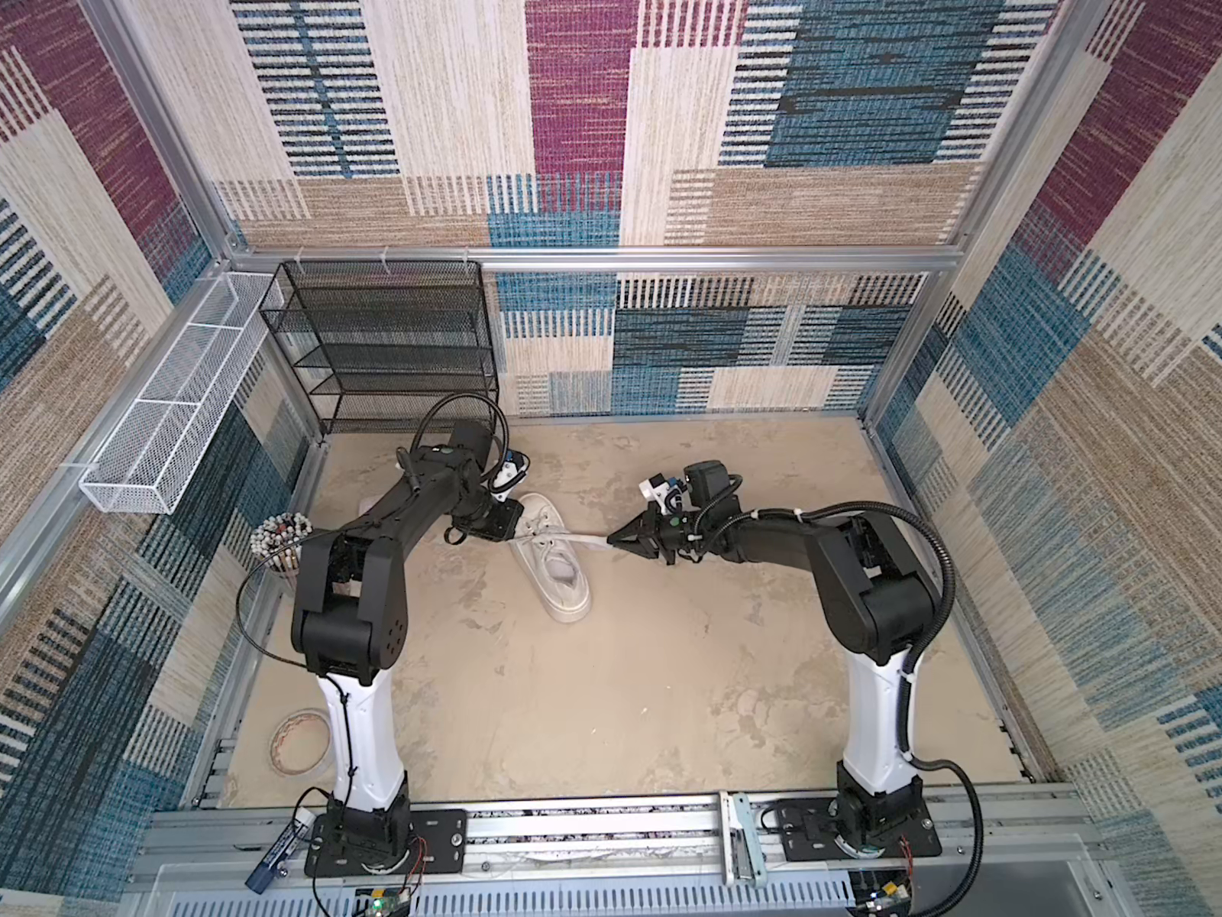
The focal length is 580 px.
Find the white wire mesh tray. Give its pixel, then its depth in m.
(169, 427), 0.750 m
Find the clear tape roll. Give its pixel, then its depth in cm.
(302, 737), 83.1 cm
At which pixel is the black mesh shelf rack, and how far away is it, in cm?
(377, 348), 111.9 cm
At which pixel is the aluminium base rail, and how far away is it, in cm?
(693, 857), 74.0 cm
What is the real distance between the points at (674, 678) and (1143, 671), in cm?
55.9
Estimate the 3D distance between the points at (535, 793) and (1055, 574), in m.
0.78
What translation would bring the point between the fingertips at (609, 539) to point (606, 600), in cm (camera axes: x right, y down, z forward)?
-0.6, 10.2, -0.1
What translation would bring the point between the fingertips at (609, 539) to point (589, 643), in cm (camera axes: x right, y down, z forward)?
-3.6, 16.2, -4.1
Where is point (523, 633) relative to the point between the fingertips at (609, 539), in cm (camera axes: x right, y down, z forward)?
-14.2, 14.9, -3.1
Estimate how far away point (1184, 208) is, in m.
0.62
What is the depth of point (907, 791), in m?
0.65
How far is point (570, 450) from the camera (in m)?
1.17
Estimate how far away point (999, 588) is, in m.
0.91
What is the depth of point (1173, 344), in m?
0.63
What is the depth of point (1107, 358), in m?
0.71
